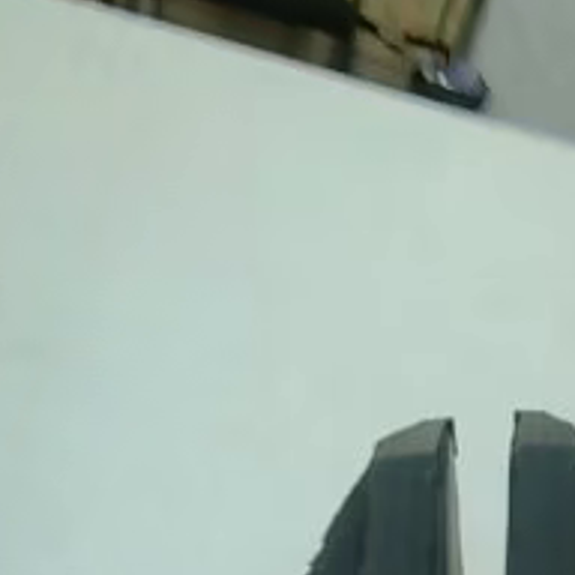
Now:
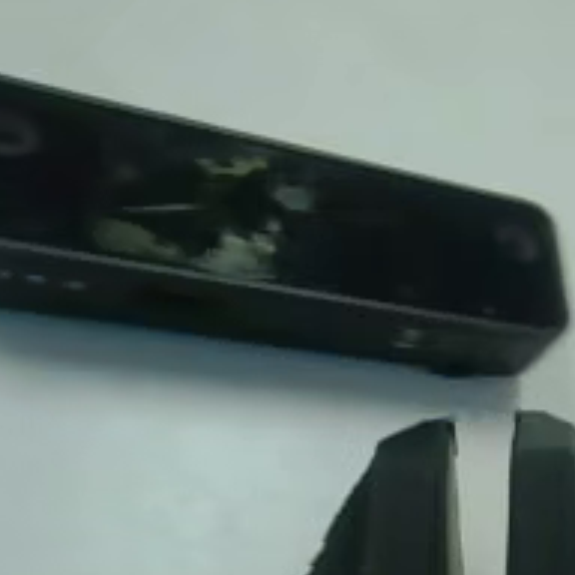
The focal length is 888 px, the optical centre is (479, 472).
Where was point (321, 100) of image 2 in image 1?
[179, 479]
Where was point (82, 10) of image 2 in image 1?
[24, 456]
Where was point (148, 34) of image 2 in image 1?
[65, 462]
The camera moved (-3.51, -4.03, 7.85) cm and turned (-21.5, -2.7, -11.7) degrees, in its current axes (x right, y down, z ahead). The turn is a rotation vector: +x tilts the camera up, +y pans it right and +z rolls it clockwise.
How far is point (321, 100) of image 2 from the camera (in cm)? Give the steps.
In image 1: (179, 479)
Lens distortion: small
Corrected for the turn = (179, 479) rotated by (21.5, 2.7, 11.7) degrees = (243, 72)
Disparity in x = 243 - 321 = -78 px
Pixels from centre = 243 - 479 = -236 px
Depth = (focal length * move right - pixels from centre * move ahead) / disparity = (888 * (-3.51) - (-236) * 7.85) / (-78) = (-3116.88 - (-1852.6)) / (-78) = -1264.28 / (-78) = 16.2 cm
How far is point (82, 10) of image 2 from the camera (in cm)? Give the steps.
In image 1: (24, 456)
Lens distortion: small
Corrected for the turn = (24, 456) rotated by (21.5, 2.7, 11.7) degrees = (82, 11)
Disparity in y = 11 - 10 = 1 px, too small to triangulate
Depth by eye ~ 14.4 cm
